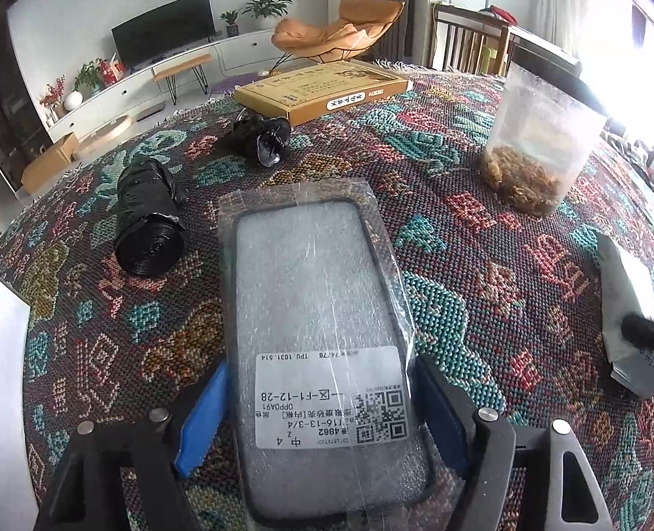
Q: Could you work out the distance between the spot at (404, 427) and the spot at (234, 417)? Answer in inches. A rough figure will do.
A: 3
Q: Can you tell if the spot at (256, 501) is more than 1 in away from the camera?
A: Yes
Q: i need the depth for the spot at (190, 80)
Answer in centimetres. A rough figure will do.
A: 179
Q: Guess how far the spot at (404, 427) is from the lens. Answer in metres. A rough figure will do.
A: 0.09
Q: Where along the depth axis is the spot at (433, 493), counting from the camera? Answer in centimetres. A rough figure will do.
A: 8
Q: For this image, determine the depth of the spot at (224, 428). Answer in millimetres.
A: 104
